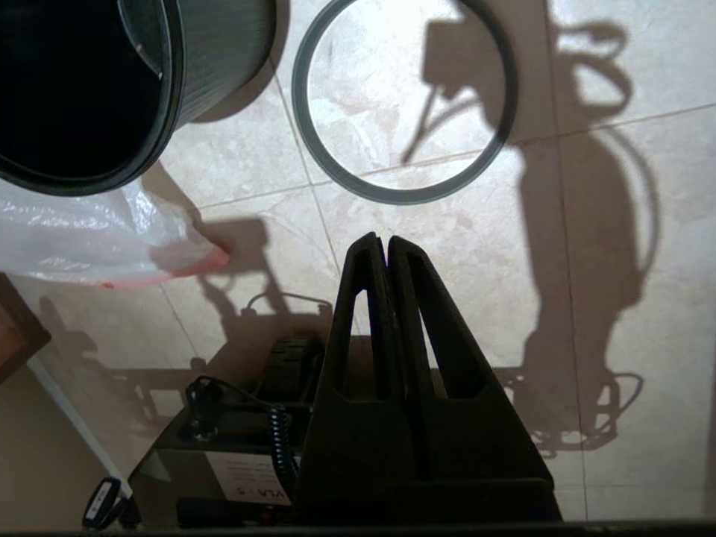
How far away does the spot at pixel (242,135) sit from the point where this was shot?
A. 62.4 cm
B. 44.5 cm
A
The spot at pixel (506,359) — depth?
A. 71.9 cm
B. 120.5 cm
A
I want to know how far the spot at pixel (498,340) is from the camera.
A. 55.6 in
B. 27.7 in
B
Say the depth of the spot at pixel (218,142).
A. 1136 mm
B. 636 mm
B
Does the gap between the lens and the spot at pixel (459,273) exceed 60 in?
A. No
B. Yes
A
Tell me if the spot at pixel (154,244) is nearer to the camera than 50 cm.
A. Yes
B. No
B
